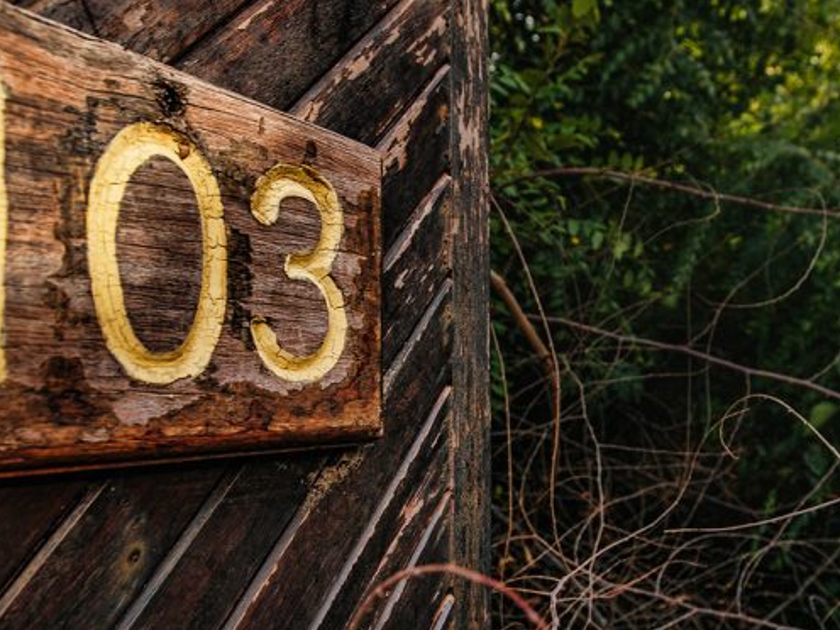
1. How wide is the number 0 where the fingers would close on it? Answer in a sentence.
I'd say 2.1 inches.
2. Could you tell me how long the number 0 is in the real world? Tell me briefly.
About 4.0 inches, I think.
3. Depth check: which is nearer the camera, the number 3 or the number 0? Tell me briefly.
The number 0.
4. Say the depth of the yellow number 103. Tell me briefly.
About 11.2 inches from the camera.
5. Please estimate the real-world length of the number 3, taking its longest visible dimension. Tell me briefly.
Estimated 4.0 inches.
